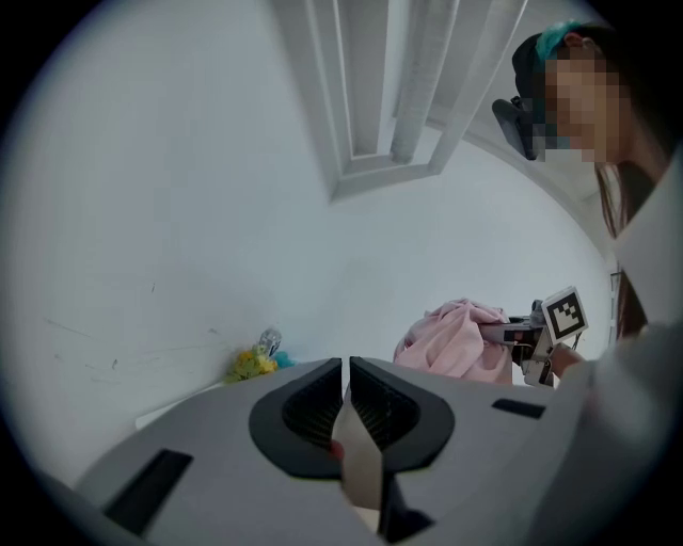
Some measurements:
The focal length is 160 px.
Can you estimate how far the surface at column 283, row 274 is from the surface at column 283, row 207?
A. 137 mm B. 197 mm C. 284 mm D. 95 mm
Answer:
C
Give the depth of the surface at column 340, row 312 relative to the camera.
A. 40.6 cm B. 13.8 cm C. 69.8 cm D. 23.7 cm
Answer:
C
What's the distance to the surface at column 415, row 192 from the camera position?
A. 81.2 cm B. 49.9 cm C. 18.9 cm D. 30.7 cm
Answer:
A
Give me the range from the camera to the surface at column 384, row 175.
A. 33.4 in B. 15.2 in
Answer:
A
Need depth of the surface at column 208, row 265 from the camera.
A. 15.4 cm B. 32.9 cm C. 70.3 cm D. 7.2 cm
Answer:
B
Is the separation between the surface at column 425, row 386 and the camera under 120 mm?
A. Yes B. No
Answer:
A
